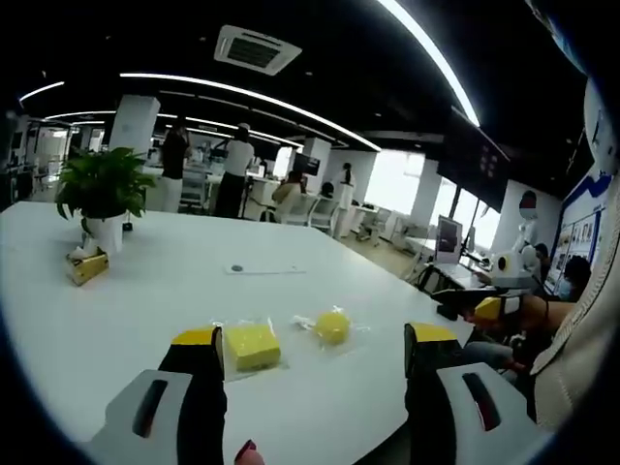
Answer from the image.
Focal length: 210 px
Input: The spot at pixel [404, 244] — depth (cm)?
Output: Close to 459.7cm.
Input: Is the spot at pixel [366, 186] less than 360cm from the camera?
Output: no
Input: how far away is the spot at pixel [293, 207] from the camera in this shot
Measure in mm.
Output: I'd estimate 2615mm.
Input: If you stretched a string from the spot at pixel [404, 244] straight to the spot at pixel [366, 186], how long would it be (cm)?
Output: I'd say 222.3cm.
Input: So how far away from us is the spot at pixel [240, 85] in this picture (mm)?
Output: I'd estimate 3187mm.
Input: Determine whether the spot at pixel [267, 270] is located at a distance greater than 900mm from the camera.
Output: no
